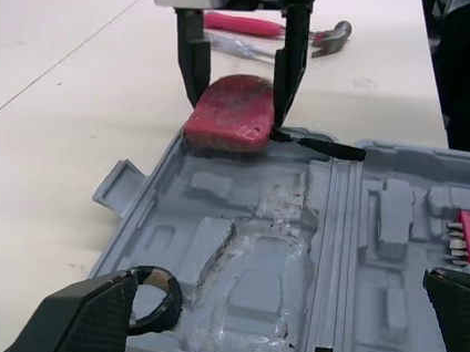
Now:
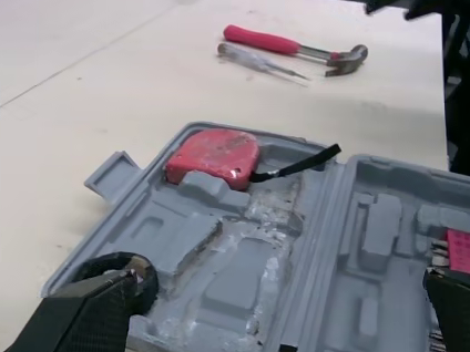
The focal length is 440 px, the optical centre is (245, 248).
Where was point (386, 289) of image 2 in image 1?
[407, 277]
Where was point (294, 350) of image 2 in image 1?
[329, 351]
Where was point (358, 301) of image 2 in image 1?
[383, 293]
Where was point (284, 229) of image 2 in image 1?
[297, 225]
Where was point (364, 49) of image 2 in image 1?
[347, 25]
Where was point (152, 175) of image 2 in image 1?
[158, 181]
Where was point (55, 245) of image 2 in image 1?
[69, 264]
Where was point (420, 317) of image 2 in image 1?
hidden
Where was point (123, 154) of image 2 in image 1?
[127, 162]
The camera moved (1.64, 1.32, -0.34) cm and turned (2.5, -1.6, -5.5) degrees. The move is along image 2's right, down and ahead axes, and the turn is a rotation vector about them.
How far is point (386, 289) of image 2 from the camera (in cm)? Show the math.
Same point in image 1: (407, 277)
Lens distortion: small
Without the rotation = (407, 277) rotated by (-2.5, 1.6, 5.5) degrees = (417, 313)
Disparity in x = 417 - 386 = 31 px
Pixels from centre = 417 - 245 = 172 px
Depth = (focal length * move right - pixels from centre * move ahead) / disparity = (440 * 1.64 - 172 * (-0.34)) / 31 = (721.6 - (-58.48)) / 31 = 780.08 / 31 = 25.2 cm
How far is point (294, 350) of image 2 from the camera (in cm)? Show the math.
Same point in image 1: (329, 351)
Lens distortion: small
Without the rotation = (329, 351) rotated by (-2.5, 1.6, 5.5) degrees = (331, 380)
Disparity in x = 331 - 294 = 37 px
Pixels from centre = 331 - 245 = 86 px
Depth = (focal length * move right - pixels from centre * move ahead) / disparity = (440 * 1.64 - 86 * (-0.34)) / 37 = (721.6 - (-29.24)) / 37 = 750.84 / 37 = 20.3 cm
